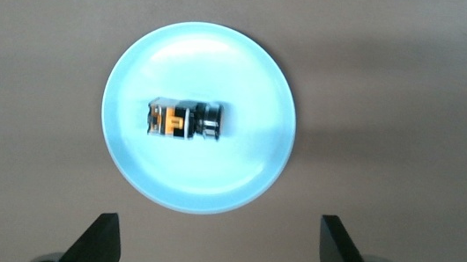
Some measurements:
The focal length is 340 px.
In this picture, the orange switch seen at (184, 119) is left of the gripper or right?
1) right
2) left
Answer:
2
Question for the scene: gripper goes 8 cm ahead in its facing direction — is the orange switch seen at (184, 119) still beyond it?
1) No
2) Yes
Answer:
2
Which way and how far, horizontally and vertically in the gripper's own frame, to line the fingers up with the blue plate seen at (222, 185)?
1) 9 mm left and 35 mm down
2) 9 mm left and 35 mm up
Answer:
1
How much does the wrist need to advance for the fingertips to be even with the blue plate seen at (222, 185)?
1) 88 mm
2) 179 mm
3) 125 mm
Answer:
2
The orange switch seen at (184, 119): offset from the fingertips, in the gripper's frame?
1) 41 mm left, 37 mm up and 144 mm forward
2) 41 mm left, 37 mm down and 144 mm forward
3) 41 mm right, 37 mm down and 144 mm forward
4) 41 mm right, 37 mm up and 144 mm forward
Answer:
1
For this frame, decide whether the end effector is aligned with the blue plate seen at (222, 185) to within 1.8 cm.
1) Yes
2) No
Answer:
2
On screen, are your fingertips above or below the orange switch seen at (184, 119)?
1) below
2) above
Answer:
1
